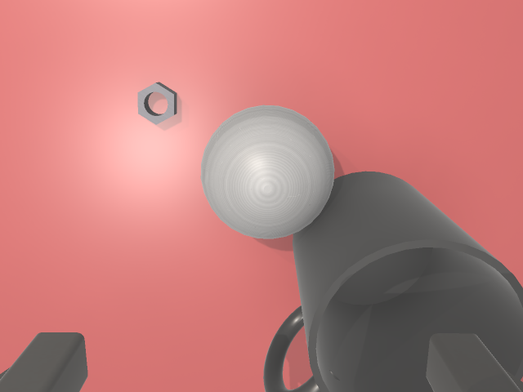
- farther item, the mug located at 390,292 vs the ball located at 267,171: The mug
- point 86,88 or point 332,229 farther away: Point 86,88
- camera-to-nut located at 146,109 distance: 10.6 inches
